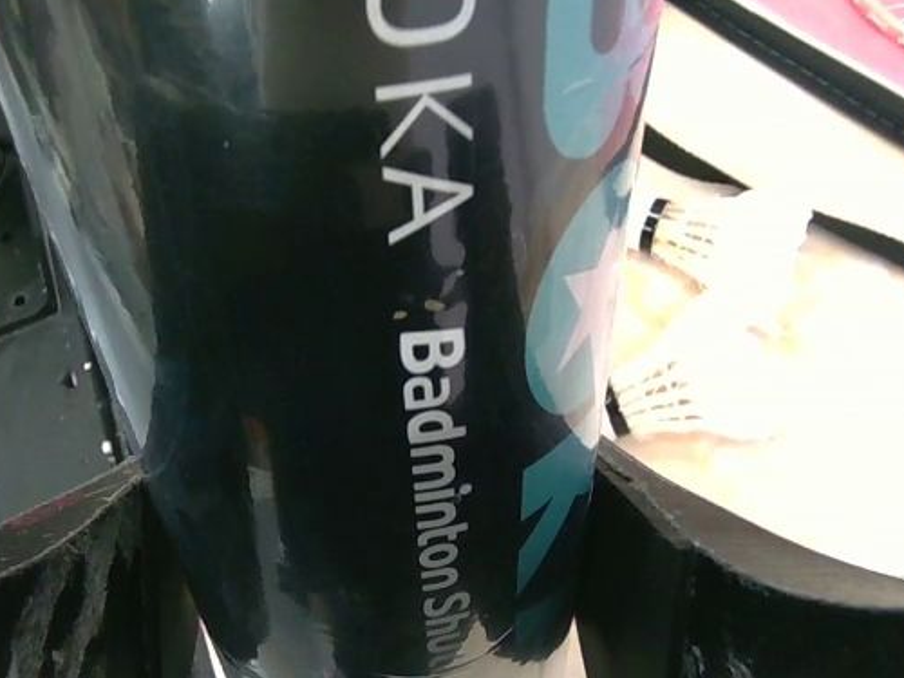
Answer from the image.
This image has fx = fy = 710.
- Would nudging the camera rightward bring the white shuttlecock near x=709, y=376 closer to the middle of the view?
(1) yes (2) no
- 1
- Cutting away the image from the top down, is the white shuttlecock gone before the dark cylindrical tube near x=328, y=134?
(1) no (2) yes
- 1
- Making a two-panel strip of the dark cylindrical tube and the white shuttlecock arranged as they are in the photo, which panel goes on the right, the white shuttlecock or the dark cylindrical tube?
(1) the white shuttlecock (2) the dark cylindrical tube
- 1
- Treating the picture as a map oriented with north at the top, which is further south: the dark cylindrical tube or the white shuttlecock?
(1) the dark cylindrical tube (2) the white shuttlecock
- 2
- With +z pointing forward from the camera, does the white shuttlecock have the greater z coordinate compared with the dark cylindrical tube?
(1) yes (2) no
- 1
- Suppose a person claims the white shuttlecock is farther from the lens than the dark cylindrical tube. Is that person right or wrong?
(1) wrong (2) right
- 2
